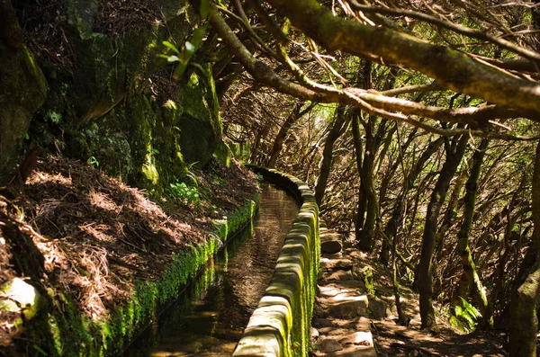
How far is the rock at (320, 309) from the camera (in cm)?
728.1
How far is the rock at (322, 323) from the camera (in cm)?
701.2
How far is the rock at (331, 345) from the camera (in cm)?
613.7
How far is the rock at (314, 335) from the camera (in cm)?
635.0
